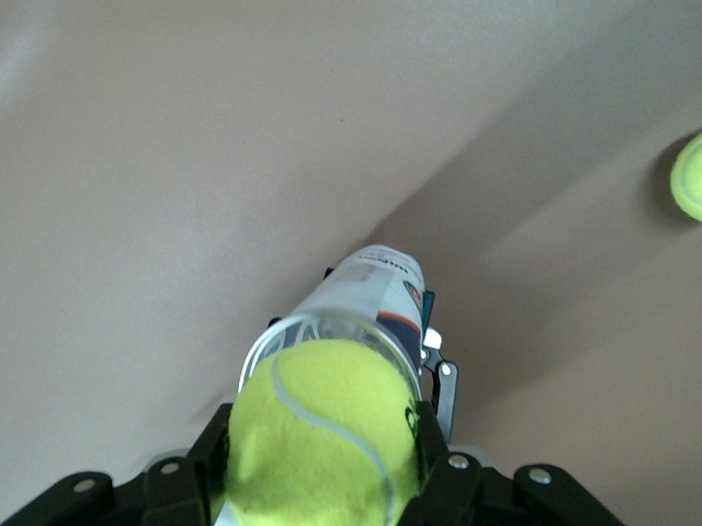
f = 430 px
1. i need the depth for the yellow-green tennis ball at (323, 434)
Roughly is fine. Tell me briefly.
Roughly 118 mm.
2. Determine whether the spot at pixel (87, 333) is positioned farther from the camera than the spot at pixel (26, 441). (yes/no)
no
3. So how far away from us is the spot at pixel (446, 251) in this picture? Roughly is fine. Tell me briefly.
That's 361 mm.
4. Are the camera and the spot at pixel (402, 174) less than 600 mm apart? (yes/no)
yes
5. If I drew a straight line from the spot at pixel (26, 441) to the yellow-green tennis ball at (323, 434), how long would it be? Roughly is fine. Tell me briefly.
My estimate is 593 mm.
